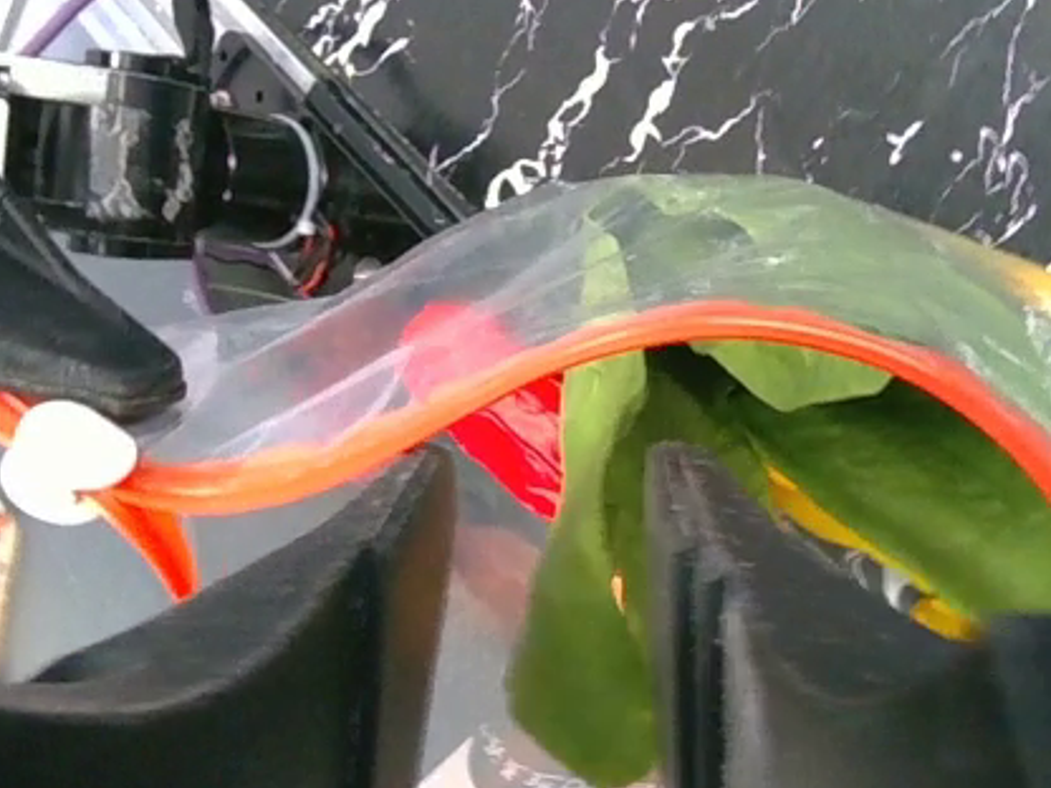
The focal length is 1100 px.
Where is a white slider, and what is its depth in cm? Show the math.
Position in the image: (66, 453)
Edge pixels: (33, 515), (96, 412)
Size in the image = sqrt((96 - 33)**2 + (515 - 412)**2) = 121 px
True size ~ 1.6 cm
Depth = focal length * true size / size in the image = 1100 * 1.6 / 121 = 14.5 cm
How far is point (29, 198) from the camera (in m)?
0.423
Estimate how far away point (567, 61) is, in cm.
45.8
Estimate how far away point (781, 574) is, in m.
0.094
